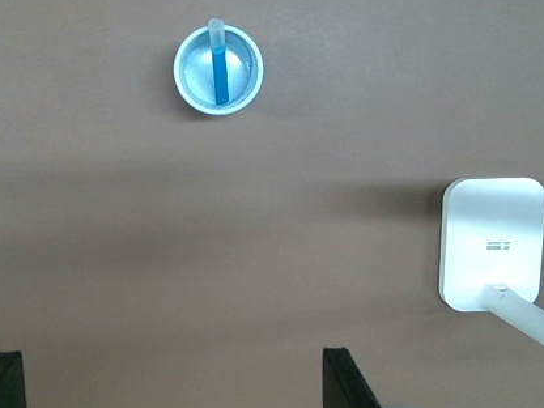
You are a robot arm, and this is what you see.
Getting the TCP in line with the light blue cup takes 5.6 cm to the right and 14.9 cm up.
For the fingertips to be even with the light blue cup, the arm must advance 39.4 cm.
